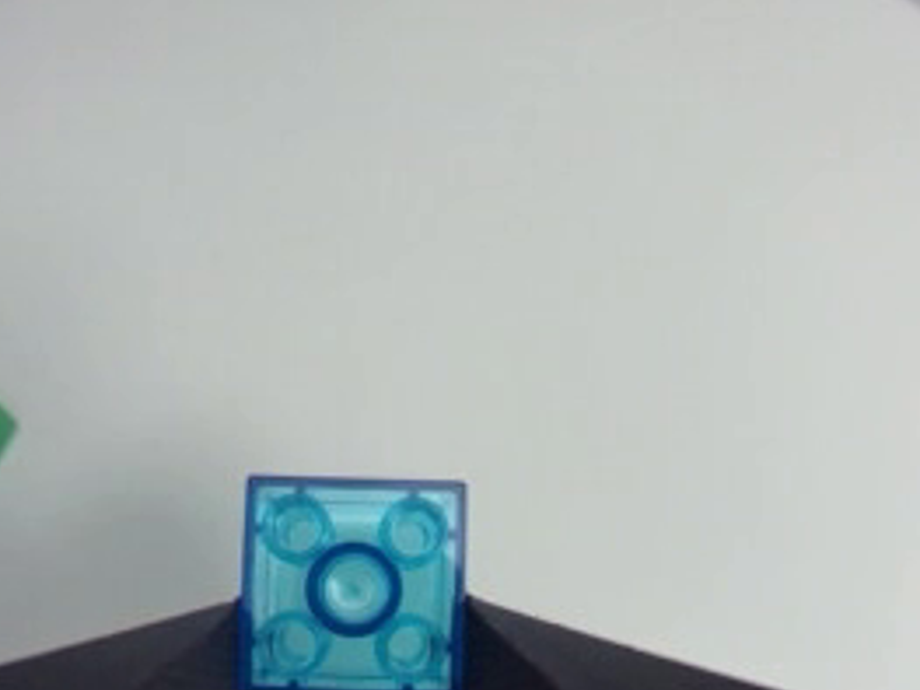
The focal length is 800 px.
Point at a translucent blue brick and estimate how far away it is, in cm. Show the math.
Location: (348, 632)
Endpoints: (244, 585), (461, 591)
Size in the image = sqrt((461 - 244)^2 + (591 - 585)^2) = 217 px
True size ≈ 3.0 cm
Distance = focal length * true size / size in the image = 800 * 3.0 / 217 = 11.1 cm
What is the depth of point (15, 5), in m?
0.38
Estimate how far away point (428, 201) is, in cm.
29.8
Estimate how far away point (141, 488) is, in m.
0.25
